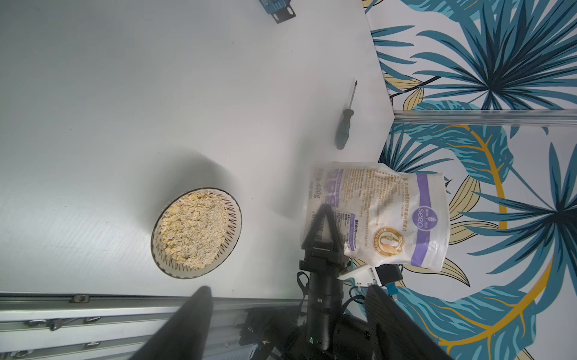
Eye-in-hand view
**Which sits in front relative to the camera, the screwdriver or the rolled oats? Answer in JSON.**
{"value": "rolled oats"}

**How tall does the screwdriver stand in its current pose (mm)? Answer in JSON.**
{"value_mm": 27}

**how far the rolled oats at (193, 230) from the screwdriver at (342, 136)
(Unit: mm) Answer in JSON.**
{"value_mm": 405}

